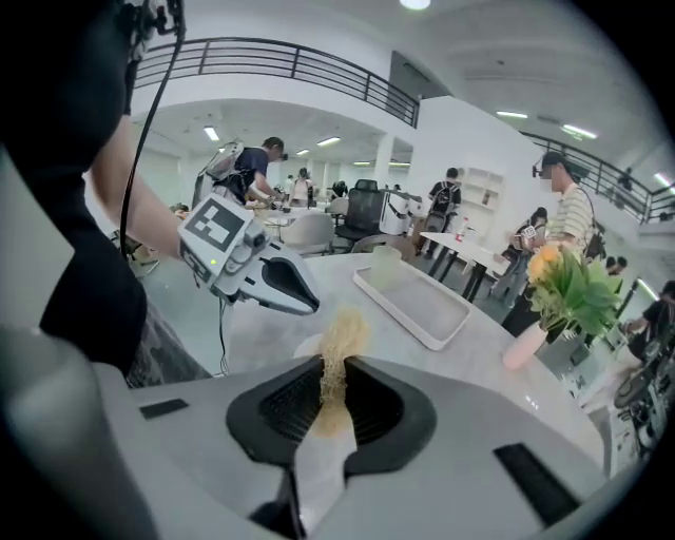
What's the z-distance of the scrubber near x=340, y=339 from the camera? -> around 10.6 cm
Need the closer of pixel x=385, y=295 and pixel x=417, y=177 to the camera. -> pixel x=385, y=295
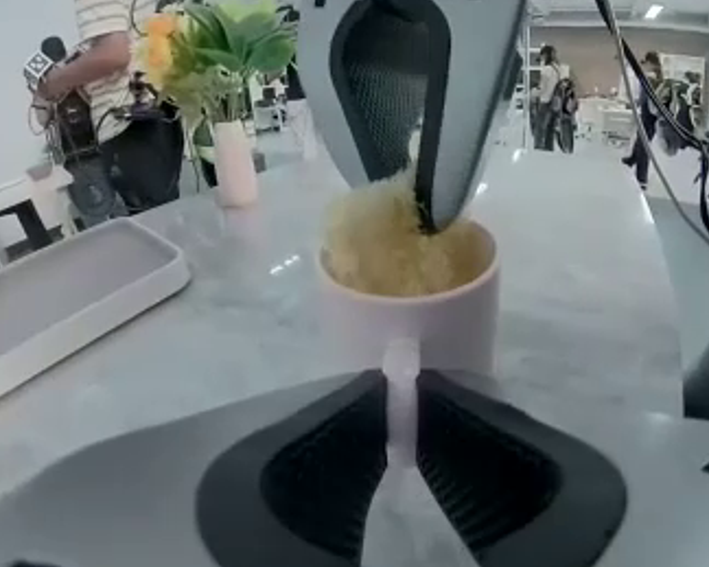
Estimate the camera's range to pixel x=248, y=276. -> around 31.7 cm
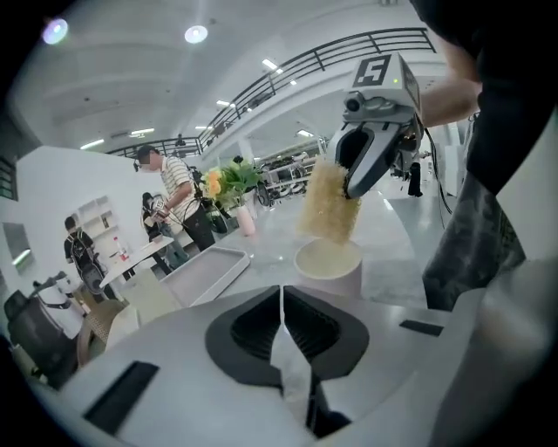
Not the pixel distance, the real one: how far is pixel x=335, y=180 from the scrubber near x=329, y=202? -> around 2.5 cm
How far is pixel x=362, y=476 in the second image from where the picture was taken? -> around 9.7 cm
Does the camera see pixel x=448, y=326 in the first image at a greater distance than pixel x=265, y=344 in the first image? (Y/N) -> Y
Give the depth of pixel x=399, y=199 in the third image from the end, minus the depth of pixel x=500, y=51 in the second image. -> 266.8 cm
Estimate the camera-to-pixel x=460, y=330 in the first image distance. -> around 34.7 cm
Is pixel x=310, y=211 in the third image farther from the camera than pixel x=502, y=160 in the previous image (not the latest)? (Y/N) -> N
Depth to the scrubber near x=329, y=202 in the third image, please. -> around 13.5 cm
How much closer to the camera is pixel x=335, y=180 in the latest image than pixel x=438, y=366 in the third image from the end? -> 13.1 cm
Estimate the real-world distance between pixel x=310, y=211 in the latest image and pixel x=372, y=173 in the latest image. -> around 7.8 cm
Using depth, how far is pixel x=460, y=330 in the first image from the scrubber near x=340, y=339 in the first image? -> around 41.3 cm
